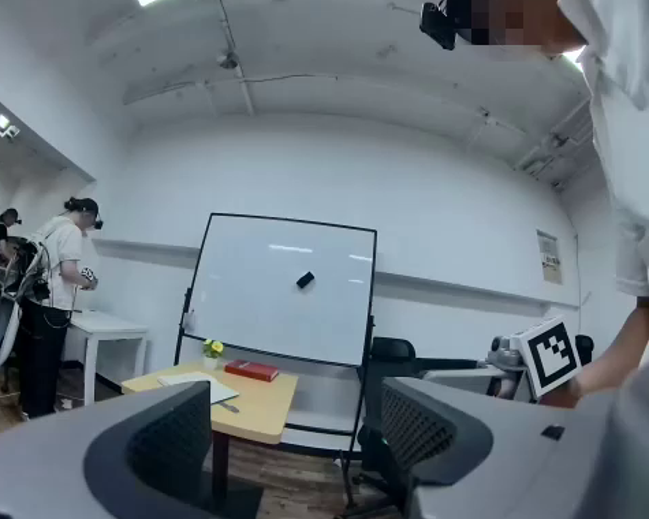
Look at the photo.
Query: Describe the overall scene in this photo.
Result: The photo shows a white-walled room with a wood-look floor, where a framed board stands behind a small table holding a few items. People in white tops stand at the sides, and those on the left are wearing headgear. Dark, curved gripper parts fill the lower foreground, and a black-and-white square marker is visible on the right.
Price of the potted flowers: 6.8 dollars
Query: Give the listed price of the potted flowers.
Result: 6.8 dollars
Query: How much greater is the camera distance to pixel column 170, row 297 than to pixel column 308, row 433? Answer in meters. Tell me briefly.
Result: Just about 0.30 m.
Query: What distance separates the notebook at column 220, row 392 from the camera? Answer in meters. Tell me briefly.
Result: Somewhere near 0.63 m.
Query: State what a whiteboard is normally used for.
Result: It is used for writing or drawing with markers that can be wiped off.
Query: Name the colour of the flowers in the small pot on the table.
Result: Yellow
